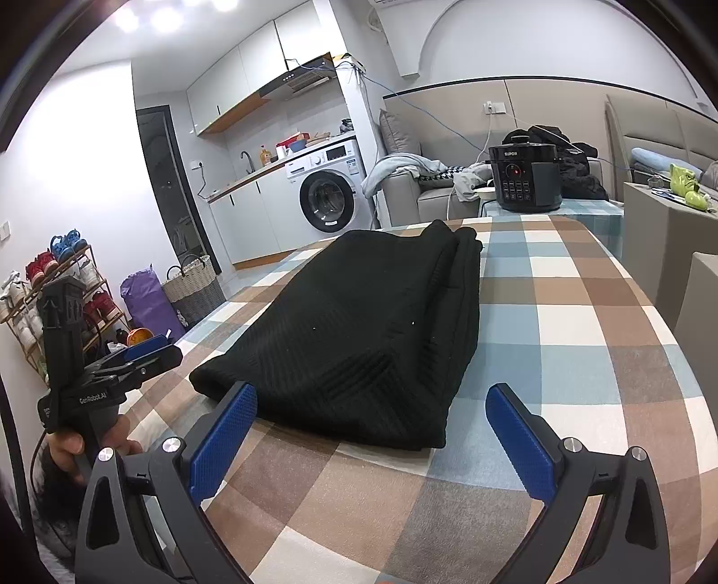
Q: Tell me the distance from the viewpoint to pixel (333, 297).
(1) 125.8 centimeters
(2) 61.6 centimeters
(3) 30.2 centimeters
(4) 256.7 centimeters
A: 3
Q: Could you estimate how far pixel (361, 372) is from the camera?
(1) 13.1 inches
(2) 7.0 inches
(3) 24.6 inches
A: 2
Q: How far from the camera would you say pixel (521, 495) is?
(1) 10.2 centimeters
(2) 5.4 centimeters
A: 1
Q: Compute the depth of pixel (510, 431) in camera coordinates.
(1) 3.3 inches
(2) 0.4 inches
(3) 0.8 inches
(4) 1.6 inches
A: 1
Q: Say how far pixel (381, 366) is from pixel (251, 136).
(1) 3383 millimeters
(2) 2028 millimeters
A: 1
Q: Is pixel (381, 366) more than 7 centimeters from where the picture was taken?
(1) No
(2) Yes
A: 2
